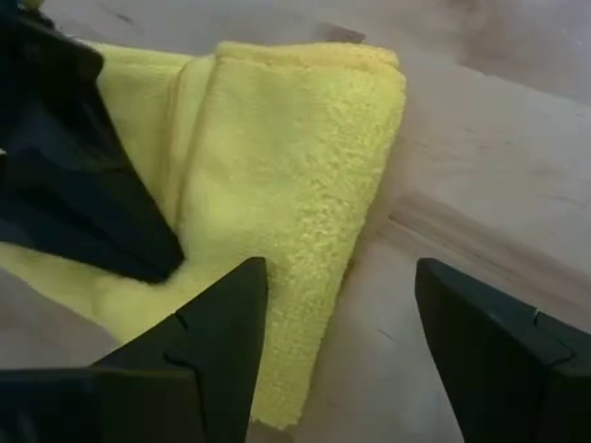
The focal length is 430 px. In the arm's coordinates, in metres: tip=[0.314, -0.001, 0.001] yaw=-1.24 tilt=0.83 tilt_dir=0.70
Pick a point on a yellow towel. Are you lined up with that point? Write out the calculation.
Yellow towel: pixel (256, 125)
Going straight down, the gripper lands at: (370, 288)
Error right in the picture ≈ -0.024 m
Error up in the picture ≈ 0.044 m
Picture right, in the arm's axes = (cos(yaw), sin(yaw)) = (cos(-1.24), sin(-1.24)) = (0.325, -0.946)
Picture up, in the arm's axes = (-sin(yaw), cos(yaw)) = (0.946, 0.325)
Move = error right × picture right + error up × picture up = -0.024 × (0.325, -0.946) + 0.044 × (0.946, 0.325) = (0.034, 0.037) m
Goal = tip + move = (0.314, -0.001) + (0.034, 0.037) = (0.348, 0.036) m
Length of the move = √(0.034² + 0.037²) = 0.050 m
Lined up (within 0.02 m)? 0.050 ≥ 0.02, so no
